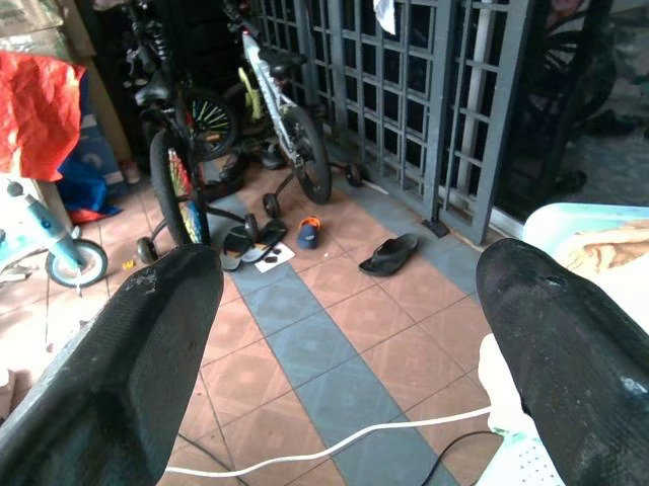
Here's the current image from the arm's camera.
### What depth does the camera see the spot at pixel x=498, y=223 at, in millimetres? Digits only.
1329

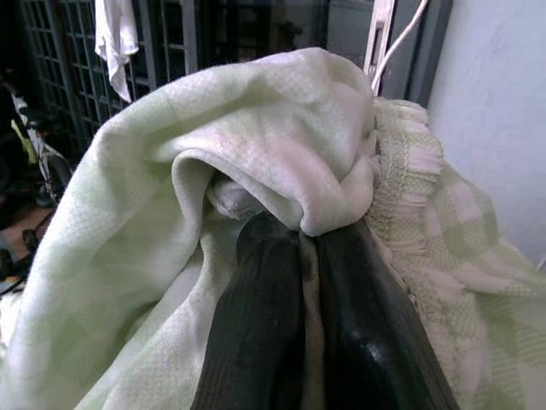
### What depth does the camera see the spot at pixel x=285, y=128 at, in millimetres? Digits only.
78

